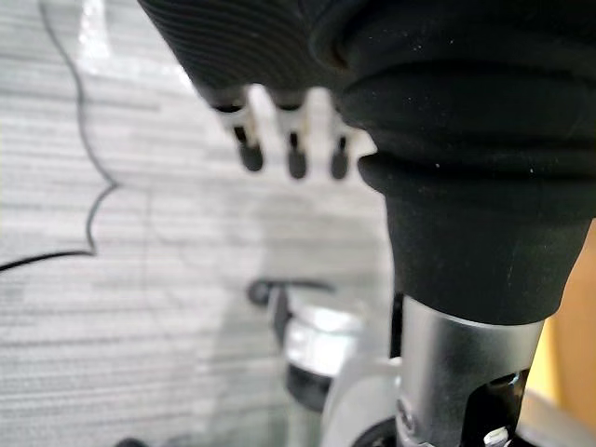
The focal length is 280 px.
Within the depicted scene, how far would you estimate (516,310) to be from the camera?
0.066 meters

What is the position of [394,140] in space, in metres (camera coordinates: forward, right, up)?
(0.065, 0.020, 0.021)

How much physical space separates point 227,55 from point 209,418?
609 millimetres

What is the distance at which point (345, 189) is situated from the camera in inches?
25.42

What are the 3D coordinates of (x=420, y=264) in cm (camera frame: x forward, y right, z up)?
(7.3, 3.0, -0.8)

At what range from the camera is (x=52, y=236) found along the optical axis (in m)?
0.483

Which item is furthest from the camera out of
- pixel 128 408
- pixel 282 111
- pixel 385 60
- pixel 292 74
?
pixel 128 408

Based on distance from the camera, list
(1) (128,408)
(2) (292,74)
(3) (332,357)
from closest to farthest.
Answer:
(2) (292,74), (3) (332,357), (1) (128,408)

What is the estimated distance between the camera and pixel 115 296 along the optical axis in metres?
0.502

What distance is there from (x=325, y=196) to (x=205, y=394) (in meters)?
0.454

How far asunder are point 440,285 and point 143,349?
576 mm

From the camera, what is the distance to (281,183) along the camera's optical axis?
602 mm

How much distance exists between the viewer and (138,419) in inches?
19.30

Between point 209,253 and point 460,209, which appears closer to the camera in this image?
point 460,209

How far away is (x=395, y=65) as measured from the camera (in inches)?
2.28

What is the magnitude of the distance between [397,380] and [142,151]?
1.875ft

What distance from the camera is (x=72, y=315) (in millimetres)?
482

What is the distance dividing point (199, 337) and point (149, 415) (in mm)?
150

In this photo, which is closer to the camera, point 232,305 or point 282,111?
point 282,111

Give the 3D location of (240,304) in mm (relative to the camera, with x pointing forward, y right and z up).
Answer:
(552, -128, -143)

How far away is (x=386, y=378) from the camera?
13.7 centimetres

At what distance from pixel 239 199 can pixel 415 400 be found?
1.738ft

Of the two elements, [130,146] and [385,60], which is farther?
[130,146]
